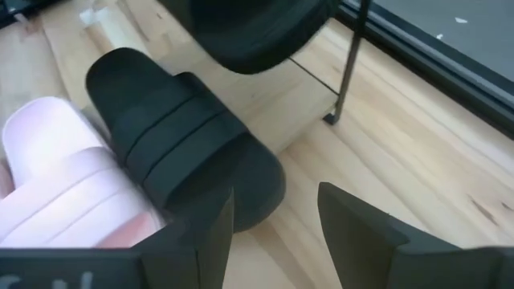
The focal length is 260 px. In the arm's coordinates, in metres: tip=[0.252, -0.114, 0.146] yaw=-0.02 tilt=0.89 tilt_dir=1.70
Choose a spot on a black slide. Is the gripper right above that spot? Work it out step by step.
Black slide: pixel (189, 152)
Where the gripper would land: (298, 248)
Offset right in the picture ≈ -0.070 m
Offset up in the picture ≈ 0.054 m
Picture right, in the arm's axes = (cos(yaw), sin(yaw)) = (cos(-0.02), sin(-0.02)) = (1.000, -0.020)
Picture up, in the arm's axes = (-sin(yaw), cos(yaw)) = (0.020, 1.000)
Move = offset right * picture right + offset up * picture up = -0.070 * (1.000, -0.020) + 0.054 * (0.020, 1.000) = (-0.069, 0.055) m
Target = tip + move = (0.252, -0.114) + (-0.069, 0.055) = (0.183, -0.059) m
Distance to move = sqrt((-0.069)^2 + 0.055^2) = 0.088 m
Lined up (within 0.02 m)? 0.088 >= 0.02, so no
